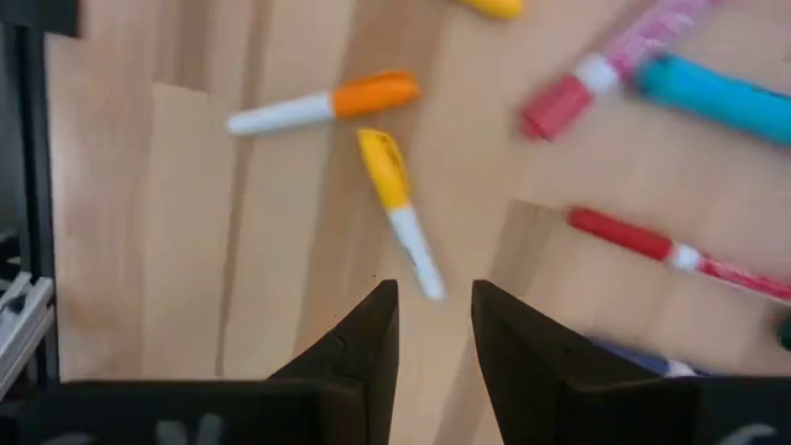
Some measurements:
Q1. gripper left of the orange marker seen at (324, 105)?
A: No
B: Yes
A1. A

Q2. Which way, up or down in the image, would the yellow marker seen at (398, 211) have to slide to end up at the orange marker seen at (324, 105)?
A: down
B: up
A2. B

